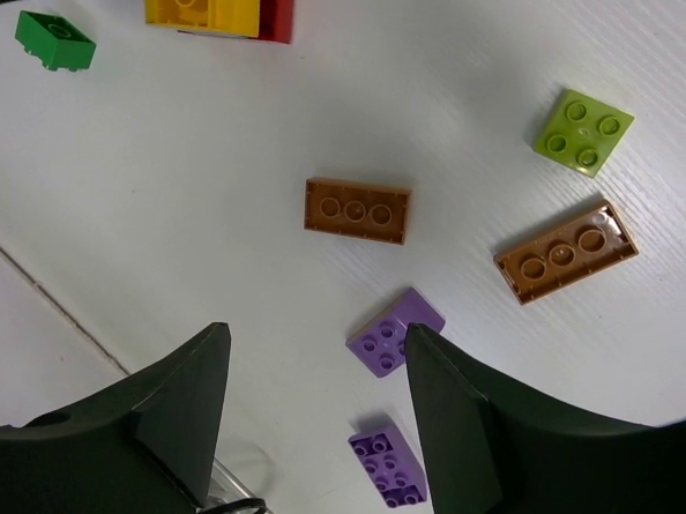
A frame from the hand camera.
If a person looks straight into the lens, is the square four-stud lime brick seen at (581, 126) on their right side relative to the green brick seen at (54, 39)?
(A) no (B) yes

(A)

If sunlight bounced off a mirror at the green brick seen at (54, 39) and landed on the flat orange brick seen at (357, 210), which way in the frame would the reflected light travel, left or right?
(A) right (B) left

(A)

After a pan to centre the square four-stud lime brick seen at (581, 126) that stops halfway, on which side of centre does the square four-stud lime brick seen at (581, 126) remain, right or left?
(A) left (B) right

(B)

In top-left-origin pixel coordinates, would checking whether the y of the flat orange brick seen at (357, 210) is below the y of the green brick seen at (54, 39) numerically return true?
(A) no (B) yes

(A)

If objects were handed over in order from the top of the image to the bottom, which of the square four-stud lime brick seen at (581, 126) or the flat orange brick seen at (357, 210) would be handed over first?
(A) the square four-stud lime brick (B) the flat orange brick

(A)

